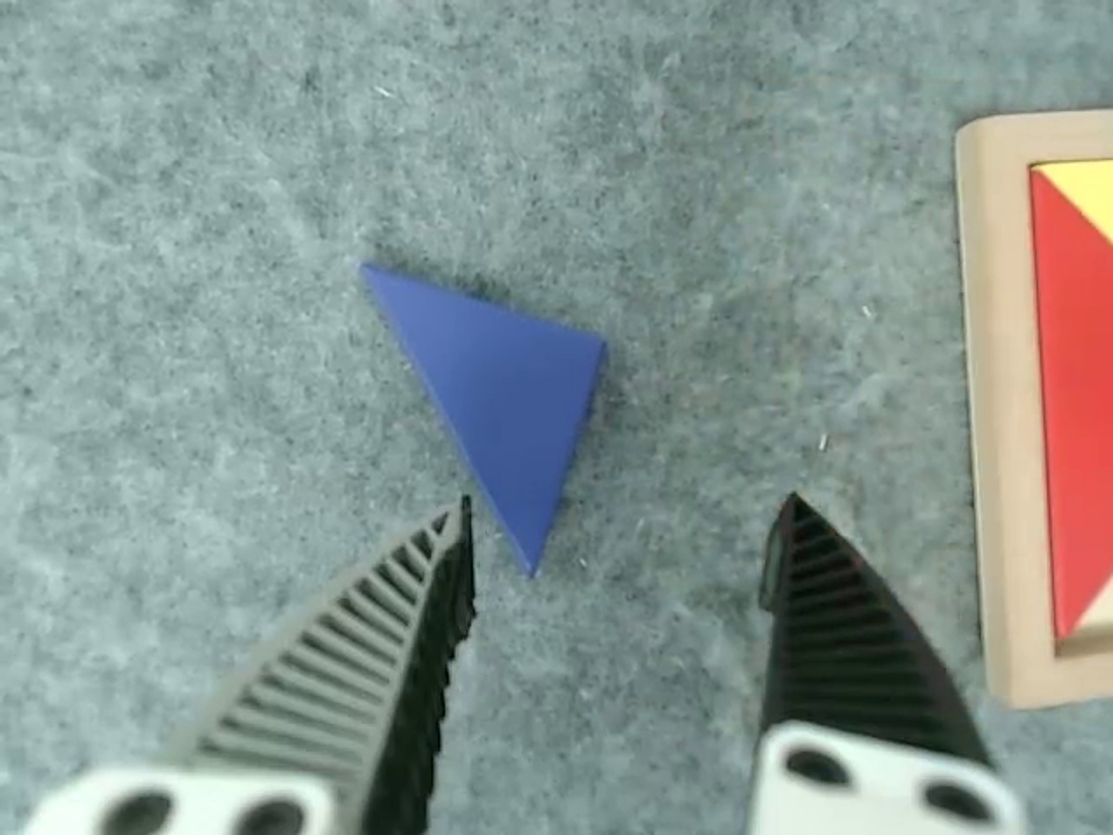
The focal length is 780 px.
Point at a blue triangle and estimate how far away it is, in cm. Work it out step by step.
Location: (496, 374)
Opposite edges: (447, 420), (599, 337)
Size in the image = √((599 − 447)² + (420 − 337)²) = 173 px
True size ≈ 3.3 cm
Distance from the camera = focal length × true size ÷ size in the image = 780 × 3.3 ÷ 173 = 14.9 cm
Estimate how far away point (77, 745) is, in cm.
14.9
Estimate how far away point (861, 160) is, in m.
0.164
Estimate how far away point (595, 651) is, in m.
0.161
